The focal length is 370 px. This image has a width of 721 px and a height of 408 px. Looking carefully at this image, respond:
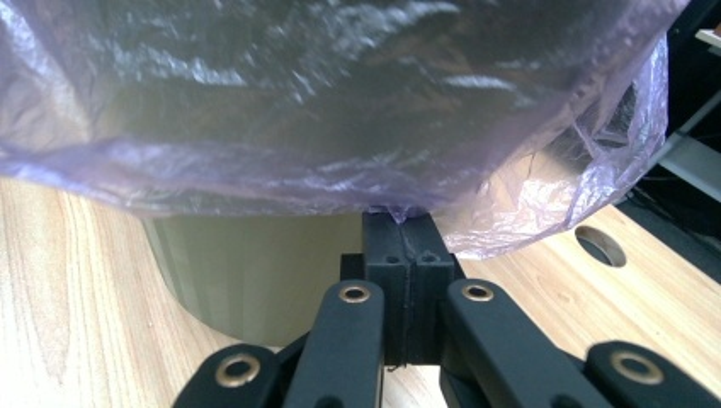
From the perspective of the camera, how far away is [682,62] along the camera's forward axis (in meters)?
1.327

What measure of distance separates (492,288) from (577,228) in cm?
33.8

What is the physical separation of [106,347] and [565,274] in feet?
1.037

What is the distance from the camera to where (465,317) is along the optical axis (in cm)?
6.3

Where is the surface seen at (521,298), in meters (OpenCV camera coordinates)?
(0.118, 0.069, 0.269)

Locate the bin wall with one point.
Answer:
[257,262]

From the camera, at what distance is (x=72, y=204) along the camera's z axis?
225mm

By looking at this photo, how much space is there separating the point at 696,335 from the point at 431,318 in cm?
33.8

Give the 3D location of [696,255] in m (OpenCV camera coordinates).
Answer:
(1.424, 0.220, 1.553)

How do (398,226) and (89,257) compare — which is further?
(89,257)

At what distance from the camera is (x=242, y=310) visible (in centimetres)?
17.4

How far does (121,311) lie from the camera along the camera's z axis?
0.189 meters

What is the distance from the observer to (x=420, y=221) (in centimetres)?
9.9

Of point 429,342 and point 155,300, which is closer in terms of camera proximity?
point 429,342

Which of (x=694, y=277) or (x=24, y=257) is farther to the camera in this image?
(x=694, y=277)

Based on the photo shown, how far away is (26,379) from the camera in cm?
15.9

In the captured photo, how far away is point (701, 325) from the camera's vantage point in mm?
301

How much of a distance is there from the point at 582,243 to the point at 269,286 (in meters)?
0.302
